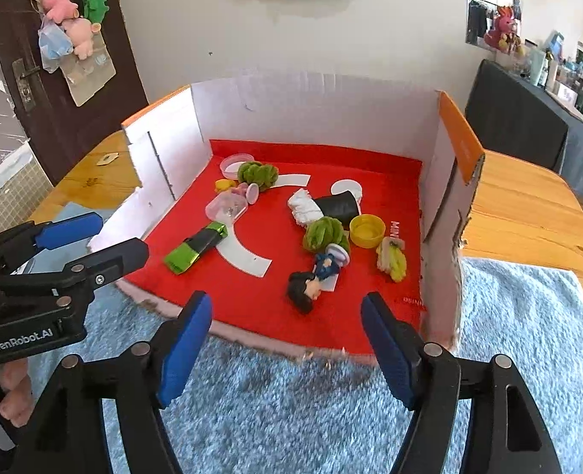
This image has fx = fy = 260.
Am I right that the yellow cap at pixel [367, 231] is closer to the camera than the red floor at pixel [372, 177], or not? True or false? true
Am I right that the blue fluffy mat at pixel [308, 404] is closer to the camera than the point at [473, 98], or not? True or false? true
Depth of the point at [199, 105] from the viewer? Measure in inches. 10.9 inches
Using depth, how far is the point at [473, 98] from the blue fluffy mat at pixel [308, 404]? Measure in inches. 52.5 inches
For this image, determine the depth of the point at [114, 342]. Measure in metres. 0.175 metres
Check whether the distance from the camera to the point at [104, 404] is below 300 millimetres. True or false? true
